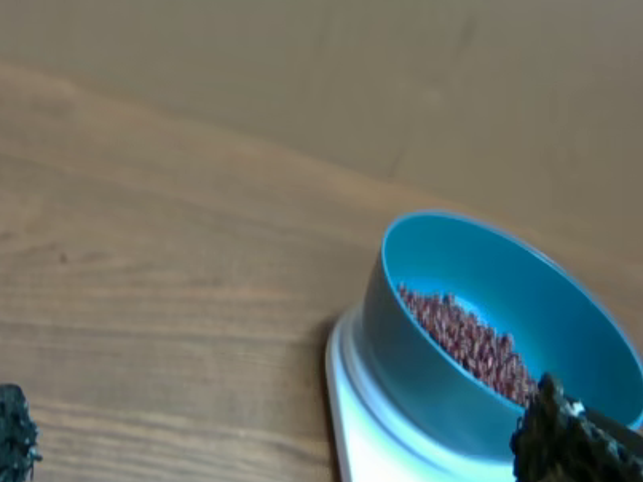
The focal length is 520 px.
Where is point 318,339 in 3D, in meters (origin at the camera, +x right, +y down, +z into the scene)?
(-0.003, 0.070, 0.374)

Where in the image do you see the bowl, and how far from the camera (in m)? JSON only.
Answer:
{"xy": [503, 369], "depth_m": 0.344}

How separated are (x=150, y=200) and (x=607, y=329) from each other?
1.127 ft

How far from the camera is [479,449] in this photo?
27.5 centimetres

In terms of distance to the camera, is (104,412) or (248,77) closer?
(104,412)

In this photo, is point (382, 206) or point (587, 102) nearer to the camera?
point (382, 206)

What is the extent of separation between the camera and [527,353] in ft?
1.228

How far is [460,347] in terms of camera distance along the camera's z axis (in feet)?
1.106

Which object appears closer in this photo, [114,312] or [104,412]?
[104,412]

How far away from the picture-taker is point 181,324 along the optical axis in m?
0.331

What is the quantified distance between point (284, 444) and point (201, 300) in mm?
114

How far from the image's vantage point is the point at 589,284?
0.641 m

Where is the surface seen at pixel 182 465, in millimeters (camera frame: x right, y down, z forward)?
(-71, 114, 261)

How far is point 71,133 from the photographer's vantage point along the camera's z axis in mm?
448

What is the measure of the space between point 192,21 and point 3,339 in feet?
1.190

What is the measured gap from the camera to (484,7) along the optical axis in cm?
54.4

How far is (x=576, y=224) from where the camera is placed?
751 mm

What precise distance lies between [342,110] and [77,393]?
1.391 feet
